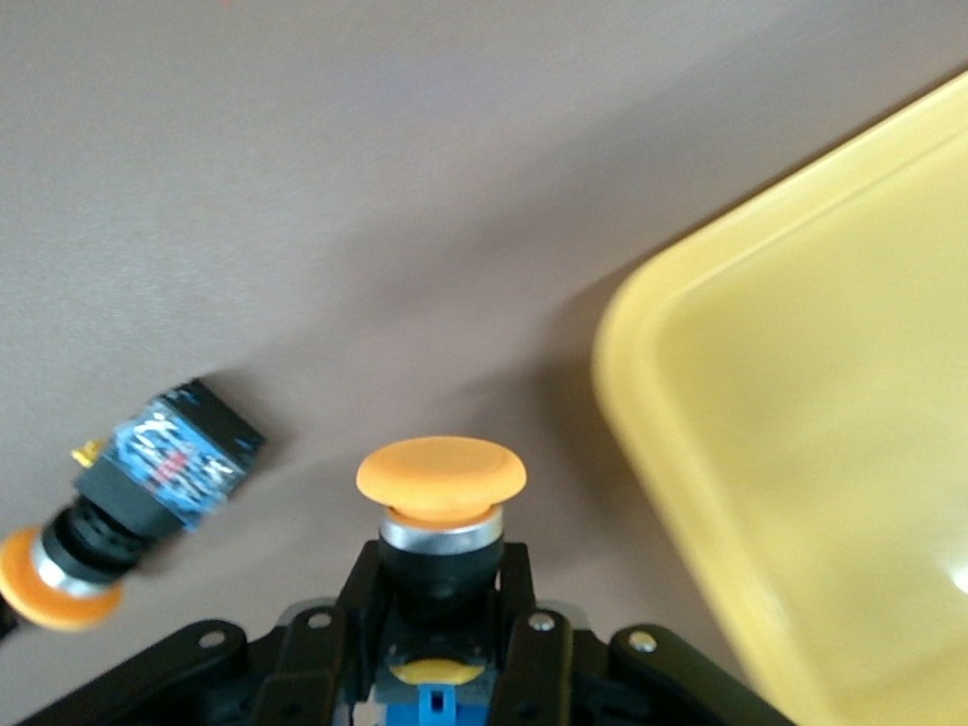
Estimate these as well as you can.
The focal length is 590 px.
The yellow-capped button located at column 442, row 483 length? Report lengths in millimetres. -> 37 mm
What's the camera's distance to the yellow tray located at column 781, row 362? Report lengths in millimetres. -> 212 mm
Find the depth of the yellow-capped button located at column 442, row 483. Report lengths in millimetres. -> 125 mm
